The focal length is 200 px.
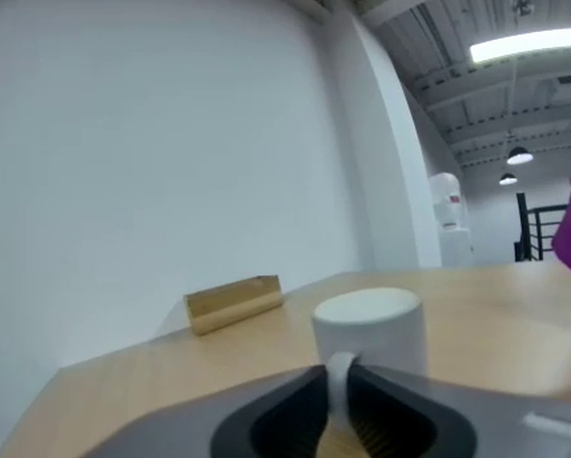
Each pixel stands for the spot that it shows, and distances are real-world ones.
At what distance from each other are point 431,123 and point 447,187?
2.341 meters

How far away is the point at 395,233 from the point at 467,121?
171.32 inches

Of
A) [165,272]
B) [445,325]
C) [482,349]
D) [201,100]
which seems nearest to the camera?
[482,349]

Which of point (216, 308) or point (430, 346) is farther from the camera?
point (216, 308)

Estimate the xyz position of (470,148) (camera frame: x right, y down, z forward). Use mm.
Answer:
(4315, -2236, 3591)

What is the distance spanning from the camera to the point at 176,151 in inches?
23.19

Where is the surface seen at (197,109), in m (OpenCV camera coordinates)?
(-0.303, -0.406, 0.648)

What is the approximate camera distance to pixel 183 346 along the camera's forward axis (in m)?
0.351

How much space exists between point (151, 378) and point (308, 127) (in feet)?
3.440

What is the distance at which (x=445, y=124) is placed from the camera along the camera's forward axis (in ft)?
10.465

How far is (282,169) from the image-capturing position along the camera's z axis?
0.806m

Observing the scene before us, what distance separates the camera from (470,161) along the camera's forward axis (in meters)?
3.701

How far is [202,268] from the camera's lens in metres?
0.563

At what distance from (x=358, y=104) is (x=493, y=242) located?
5.068 metres

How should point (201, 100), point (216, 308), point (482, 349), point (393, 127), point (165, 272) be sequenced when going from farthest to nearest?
point (393, 127)
point (201, 100)
point (165, 272)
point (216, 308)
point (482, 349)

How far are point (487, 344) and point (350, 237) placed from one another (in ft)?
2.773

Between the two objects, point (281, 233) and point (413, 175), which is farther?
point (413, 175)

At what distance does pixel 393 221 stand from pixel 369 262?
26.1 centimetres

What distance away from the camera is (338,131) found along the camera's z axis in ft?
3.558

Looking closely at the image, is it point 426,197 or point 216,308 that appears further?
point 426,197

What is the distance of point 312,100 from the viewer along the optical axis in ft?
3.287

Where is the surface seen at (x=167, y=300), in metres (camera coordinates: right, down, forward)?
(-0.318, 0.173, 0.485)

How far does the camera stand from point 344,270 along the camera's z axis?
2.924 feet
